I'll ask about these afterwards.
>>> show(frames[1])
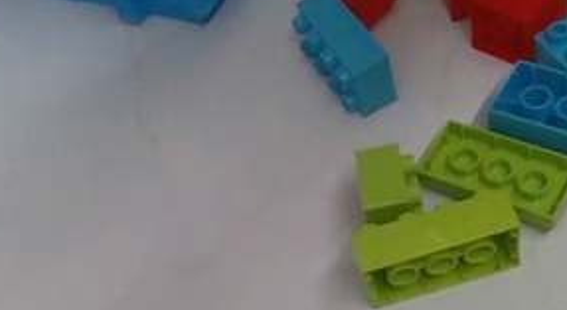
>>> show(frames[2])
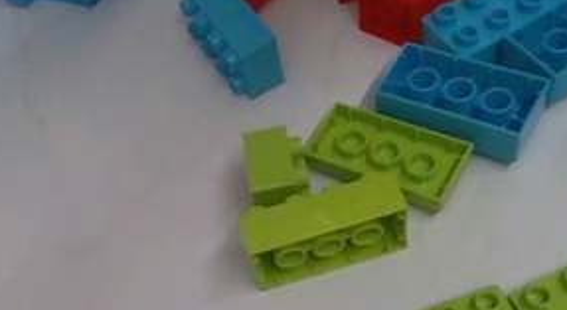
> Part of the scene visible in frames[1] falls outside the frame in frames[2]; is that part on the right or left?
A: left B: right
A
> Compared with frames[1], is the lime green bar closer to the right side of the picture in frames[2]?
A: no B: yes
A
